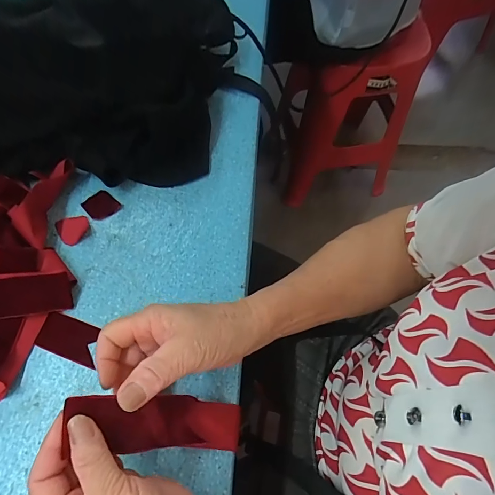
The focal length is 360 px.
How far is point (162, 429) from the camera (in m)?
0.27
